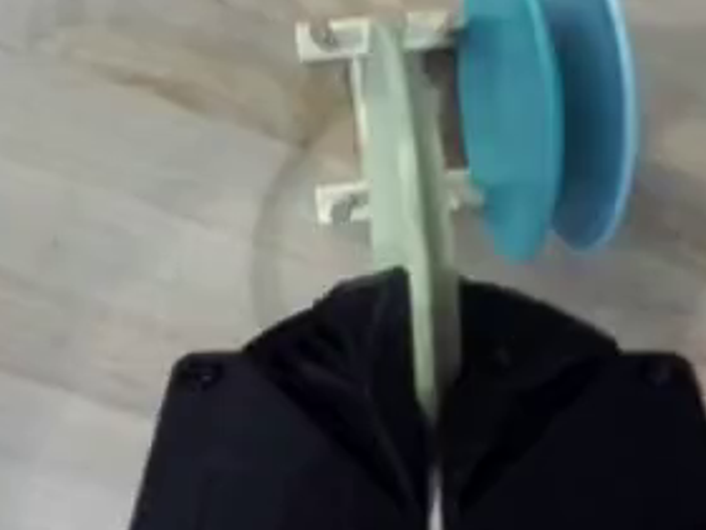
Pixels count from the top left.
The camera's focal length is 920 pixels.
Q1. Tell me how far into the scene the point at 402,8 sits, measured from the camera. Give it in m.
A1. 0.392m.

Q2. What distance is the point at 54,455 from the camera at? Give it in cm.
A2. 42.7cm.

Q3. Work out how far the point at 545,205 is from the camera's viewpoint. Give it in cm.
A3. 29.3cm.

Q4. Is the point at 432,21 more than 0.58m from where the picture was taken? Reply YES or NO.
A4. NO.

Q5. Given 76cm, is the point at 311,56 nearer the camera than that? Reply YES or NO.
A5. YES.

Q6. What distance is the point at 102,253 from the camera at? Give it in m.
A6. 0.413m.

